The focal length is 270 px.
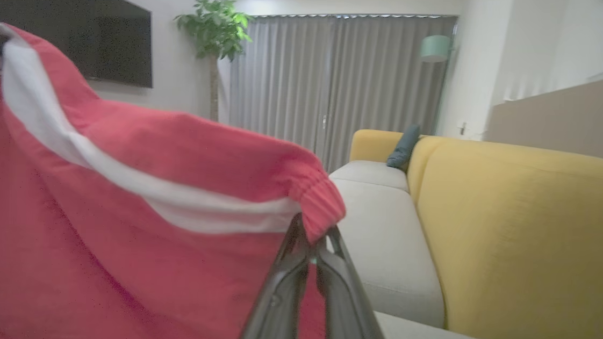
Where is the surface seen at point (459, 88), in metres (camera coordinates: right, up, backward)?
(1.474, 0.750, -2.484)

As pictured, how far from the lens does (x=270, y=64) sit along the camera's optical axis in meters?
4.085

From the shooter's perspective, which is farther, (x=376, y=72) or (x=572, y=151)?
(x=376, y=72)

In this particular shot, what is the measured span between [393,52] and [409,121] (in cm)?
91.9

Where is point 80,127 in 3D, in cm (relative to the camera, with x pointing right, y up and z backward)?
(-11.2, 2.2, -13.8)

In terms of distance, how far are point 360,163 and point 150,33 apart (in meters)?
2.410

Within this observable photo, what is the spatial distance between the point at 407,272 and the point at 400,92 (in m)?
3.393

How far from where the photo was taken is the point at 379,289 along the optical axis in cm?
58.3

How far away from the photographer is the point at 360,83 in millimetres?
3738

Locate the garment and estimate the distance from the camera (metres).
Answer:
[127,252], 0.136 metres

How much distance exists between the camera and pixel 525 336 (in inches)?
17.27

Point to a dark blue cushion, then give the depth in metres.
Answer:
[403,145], 2.361 metres

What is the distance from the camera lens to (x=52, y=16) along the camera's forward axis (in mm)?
1958

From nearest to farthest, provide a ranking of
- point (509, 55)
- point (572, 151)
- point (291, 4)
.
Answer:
point (572, 151) < point (509, 55) < point (291, 4)

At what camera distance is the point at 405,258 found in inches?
27.15

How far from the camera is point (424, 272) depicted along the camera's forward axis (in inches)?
25.45

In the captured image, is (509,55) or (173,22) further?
(173,22)

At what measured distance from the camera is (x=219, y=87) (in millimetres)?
3855

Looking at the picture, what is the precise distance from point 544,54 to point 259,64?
11.319ft
